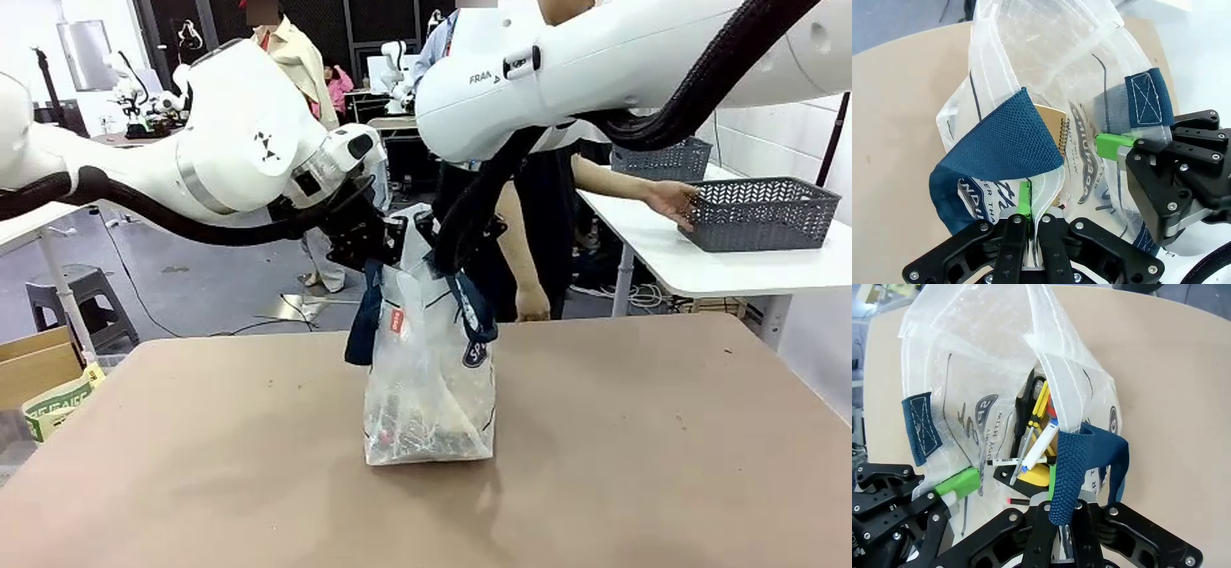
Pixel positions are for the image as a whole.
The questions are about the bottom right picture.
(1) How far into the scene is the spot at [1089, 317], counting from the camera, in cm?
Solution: approximately 34.4 centimeters
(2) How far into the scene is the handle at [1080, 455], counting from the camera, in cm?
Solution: approximately 9.1 centimeters
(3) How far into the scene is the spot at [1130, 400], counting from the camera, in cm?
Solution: approximately 34.4 centimeters
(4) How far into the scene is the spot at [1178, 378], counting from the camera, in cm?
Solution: approximately 31.3 centimeters
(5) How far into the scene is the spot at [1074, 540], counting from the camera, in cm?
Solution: approximately 7.9 centimeters
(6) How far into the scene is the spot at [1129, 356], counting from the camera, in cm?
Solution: approximately 33.4 centimeters
